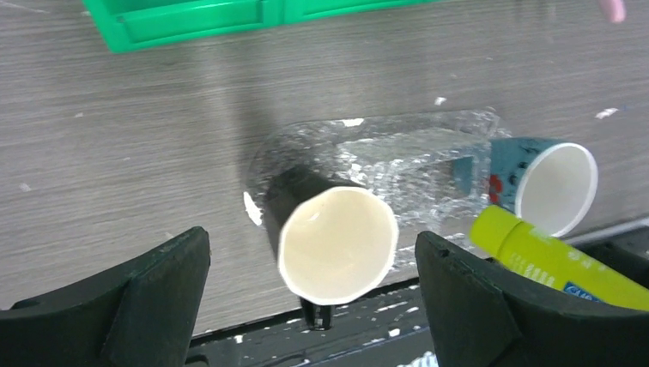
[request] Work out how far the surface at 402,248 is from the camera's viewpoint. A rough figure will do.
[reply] about 40 cm
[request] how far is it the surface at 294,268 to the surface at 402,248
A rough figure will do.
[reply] about 18 cm
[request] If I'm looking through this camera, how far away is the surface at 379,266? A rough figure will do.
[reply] about 26 cm
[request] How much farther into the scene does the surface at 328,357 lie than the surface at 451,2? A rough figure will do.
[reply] about 6 cm
